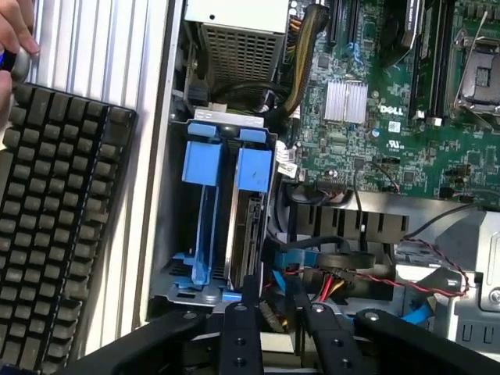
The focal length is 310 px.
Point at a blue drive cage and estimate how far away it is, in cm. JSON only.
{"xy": [204, 168], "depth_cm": 19.7}
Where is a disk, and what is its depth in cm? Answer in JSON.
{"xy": [251, 228], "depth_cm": 20.3}
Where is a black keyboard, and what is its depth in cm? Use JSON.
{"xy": [55, 226], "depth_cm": 31.9}
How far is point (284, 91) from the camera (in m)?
0.266
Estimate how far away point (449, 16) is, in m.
0.338
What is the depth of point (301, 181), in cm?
33.8
